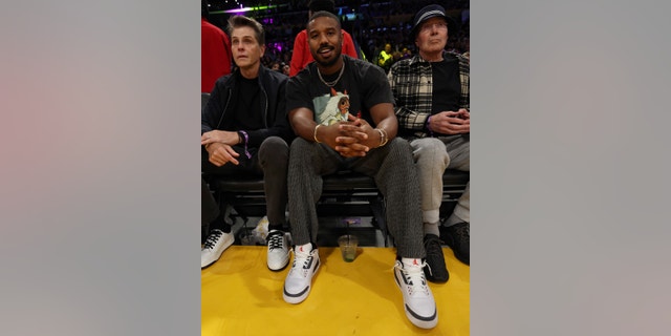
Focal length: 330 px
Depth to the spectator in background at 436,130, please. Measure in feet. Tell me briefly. 5.2ft or so.
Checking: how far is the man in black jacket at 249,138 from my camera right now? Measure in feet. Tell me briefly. Maybe 5.1ft.
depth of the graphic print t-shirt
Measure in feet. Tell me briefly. Around 5.0ft.
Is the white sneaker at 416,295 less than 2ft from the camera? No.
